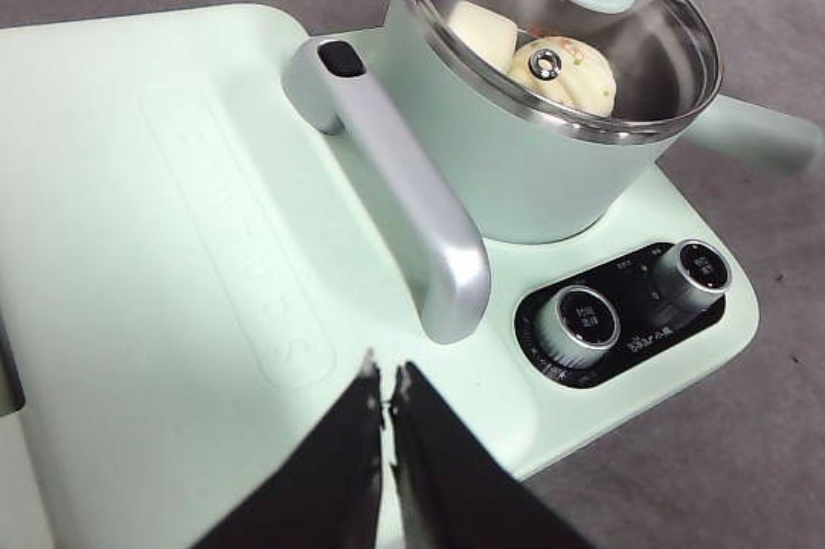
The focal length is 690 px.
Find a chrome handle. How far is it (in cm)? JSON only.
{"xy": [328, 86], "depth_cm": 28.2}
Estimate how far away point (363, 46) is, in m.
0.405
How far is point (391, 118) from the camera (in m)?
0.275
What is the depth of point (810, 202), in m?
0.536
